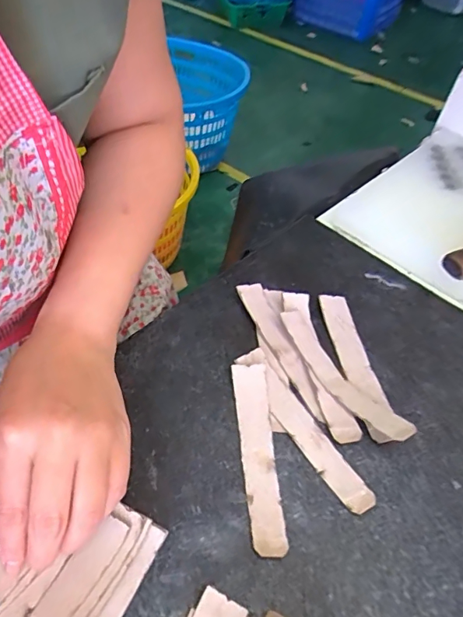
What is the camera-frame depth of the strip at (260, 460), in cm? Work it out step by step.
Edges: (247, 365), (271, 558)
True span across the view ≈ 11.9 cm
Span in pixels = sqrt((271 - 247)^2 + (558 - 365)^2) = 194 px
Focal length ≈ 460 px
Distance = focal length * true span / span in pixels = 460 * 11.9 / 194 = 28.2 cm
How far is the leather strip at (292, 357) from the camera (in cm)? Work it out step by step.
Edges: (240, 285), (352, 443)
True span across the view ≈ 13.6 cm
Span in pixels = sqrt((352 - 240)^2 + (443 - 285)^2) = 194 px
Distance = focal length * true span / span in pixels = 460 * 13.6 / 194 = 32.2 cm
